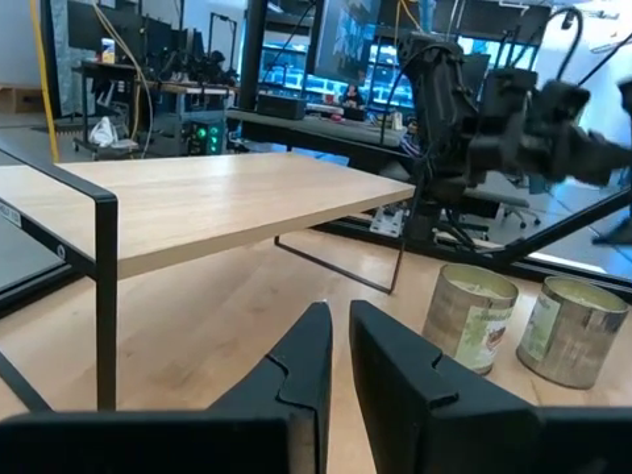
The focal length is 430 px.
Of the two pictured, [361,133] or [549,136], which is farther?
[361,133]

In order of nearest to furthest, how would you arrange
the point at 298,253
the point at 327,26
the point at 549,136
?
the point at 549,136, the point at 298,253, the point at 327,26

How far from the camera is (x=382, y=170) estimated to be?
1.07m

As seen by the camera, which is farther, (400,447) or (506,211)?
(506,211)

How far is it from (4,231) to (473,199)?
2461 millimetres

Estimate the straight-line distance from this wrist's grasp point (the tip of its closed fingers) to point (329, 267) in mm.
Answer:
510

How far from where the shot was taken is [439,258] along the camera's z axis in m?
0.74

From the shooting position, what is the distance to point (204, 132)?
13.550 feet

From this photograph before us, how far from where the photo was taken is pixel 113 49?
3619mm

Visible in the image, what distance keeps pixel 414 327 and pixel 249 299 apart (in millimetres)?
194

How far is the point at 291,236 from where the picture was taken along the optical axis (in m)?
0.72

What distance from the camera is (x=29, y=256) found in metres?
2.06

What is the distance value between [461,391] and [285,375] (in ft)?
0.09

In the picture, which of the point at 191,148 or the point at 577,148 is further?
the point at 191,148

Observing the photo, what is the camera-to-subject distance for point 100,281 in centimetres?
19.4

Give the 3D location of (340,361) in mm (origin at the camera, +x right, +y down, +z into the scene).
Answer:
(22, 119, 407)

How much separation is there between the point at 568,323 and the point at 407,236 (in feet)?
1.16

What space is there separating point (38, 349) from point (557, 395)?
0.48m

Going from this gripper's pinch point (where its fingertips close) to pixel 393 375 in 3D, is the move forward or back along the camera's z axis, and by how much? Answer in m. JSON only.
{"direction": "back", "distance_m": 0.037}

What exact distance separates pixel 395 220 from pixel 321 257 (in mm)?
196

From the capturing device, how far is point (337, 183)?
18.52 inches

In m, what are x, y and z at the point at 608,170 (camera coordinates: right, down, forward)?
(0.302, -0.069, 0.451)

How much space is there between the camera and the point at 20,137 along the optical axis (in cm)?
382.0

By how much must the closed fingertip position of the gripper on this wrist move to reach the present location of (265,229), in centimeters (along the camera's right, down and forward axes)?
(-4.2, -2.5, 19.5)

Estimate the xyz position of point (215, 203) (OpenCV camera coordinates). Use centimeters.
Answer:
(-7.8, -2.6, 32.5)

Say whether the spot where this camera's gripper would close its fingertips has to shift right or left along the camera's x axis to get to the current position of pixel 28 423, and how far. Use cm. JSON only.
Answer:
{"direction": "left", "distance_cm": 2.9}

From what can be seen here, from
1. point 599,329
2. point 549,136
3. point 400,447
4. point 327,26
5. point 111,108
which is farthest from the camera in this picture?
point 111,108
